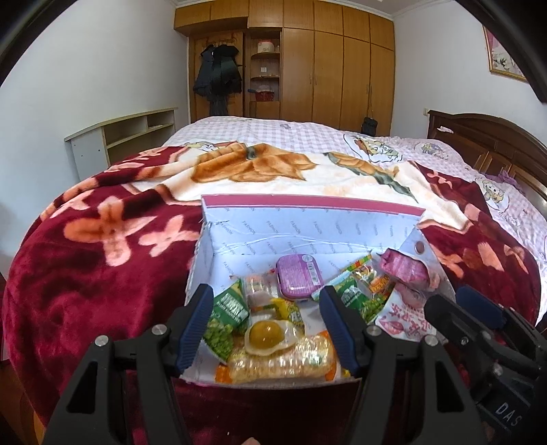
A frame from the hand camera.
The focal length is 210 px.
### What's the as-the-crow-flies distance from the low white shelf located at (127, 137) to the fried-egg gummy located at (268, 334)?
[A] 63.4 in [B] 132.4 in
[A]

### In this image, is the purple tin located at (299, 276) narrower than 1 in?
[A] No [B] Yes
[A]

### distance the pink checked sheet located at (274, 130) and the dark red floral blanket located at (103, 267)
[A] 33.1 in [B] 21.1 in
[A]

### Do you think the fried-egg gummy located at (268, 334) or the wardrobe located at (325, 75) is closer to the camera?
[A] the fried-egg gummy [B] the wardrobe
[A]

